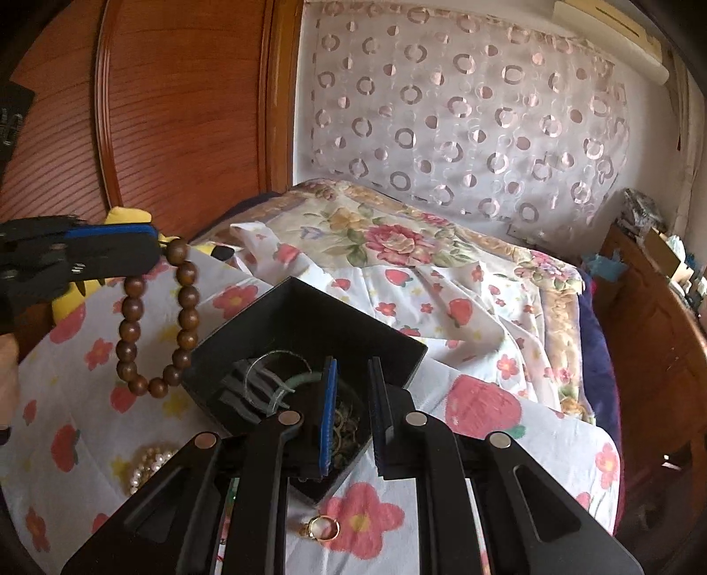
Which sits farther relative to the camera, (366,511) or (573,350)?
(573,350)

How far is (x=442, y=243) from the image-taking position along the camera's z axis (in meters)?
0.99

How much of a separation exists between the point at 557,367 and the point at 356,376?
653 mm

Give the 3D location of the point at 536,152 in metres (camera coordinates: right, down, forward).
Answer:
(1.171, -0.925, 1.248)

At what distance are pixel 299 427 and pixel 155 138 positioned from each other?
951 mm

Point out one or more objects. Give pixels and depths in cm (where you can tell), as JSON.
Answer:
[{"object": "dark metal hair comb", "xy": [252, 394], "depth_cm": 19.1}, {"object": "wooden headboard", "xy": [177, 111], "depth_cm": 59.3}, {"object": "gold ring", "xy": [324, 527]}, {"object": "green bangle", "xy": [301, 381]}, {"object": "black open box", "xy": [305, 327], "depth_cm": 23.7}]

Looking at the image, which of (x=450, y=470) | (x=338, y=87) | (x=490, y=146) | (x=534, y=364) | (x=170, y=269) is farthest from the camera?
(x=338, y=87)

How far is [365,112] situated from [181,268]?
6.457 ft

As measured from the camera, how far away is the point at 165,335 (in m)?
0.23

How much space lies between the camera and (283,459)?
0.07 meters

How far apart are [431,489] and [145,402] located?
0.24 meters

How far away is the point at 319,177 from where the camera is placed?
6.755 feet

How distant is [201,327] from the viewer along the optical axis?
25.1 cm

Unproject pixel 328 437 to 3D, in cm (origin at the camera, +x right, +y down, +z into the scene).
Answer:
(-0.7, 4.3, 7.6)

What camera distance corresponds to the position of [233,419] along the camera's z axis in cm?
17.5

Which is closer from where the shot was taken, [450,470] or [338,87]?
[450,470]

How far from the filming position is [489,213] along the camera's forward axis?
1.65m

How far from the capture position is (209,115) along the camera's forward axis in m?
0.72
